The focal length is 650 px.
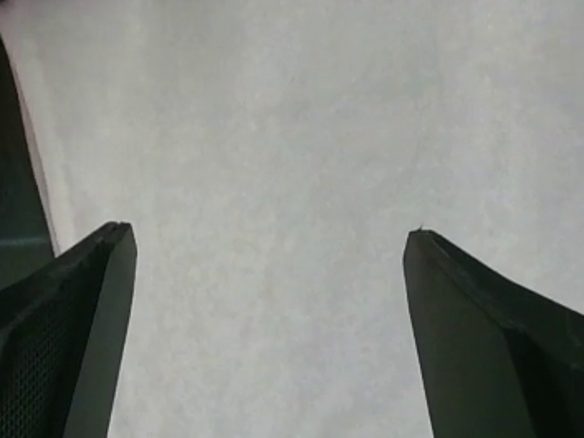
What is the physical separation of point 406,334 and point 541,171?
108 mm

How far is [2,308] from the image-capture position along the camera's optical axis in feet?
0.307

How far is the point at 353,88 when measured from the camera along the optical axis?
0.283 metres

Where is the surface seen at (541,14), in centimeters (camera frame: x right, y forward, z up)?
(11.6, 29.4, 9.5)

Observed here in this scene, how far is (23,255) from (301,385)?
149mm

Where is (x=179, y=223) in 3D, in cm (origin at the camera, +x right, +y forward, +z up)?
(-4.9, 28.5, -0.2)

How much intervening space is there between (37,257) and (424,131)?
183 millimetres

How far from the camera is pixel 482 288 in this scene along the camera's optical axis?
4.04 inches

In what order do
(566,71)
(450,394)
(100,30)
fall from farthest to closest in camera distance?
(566,71) → (100,30) → (450,394)

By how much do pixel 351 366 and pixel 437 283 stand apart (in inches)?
9.05

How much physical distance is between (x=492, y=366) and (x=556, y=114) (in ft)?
0.849

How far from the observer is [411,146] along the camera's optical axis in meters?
0.302

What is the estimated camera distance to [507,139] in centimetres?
31.5

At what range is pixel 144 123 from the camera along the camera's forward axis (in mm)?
259

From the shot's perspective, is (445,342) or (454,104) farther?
(454,104)

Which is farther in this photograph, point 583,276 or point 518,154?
point 583,276

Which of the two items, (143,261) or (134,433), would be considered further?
(134,433)

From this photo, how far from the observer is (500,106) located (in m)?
0.307

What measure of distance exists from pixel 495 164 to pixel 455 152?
2.4 cm

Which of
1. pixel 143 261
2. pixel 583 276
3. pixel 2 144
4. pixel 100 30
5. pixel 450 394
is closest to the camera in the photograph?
pixel 450 394

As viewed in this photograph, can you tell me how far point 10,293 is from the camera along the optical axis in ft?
0.330

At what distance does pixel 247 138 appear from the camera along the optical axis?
27.7cm

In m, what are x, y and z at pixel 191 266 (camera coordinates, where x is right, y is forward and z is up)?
(-0.045, 0.295, -0.021)
